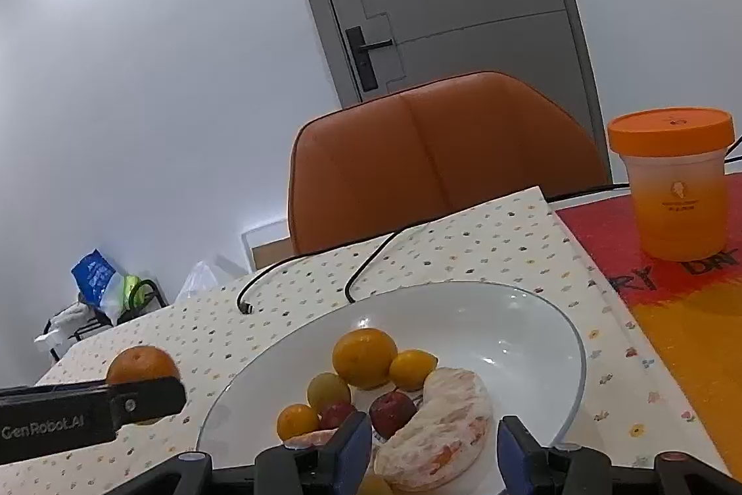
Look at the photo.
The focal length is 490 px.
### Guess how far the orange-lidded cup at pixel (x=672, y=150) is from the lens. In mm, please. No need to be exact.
300 mm

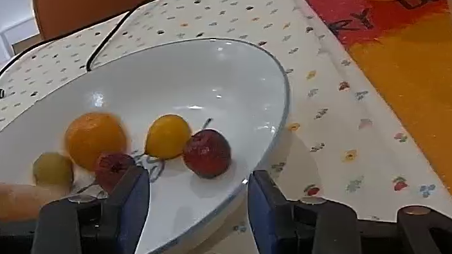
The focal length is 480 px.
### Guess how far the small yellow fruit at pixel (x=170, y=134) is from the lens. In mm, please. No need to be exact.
268 mm

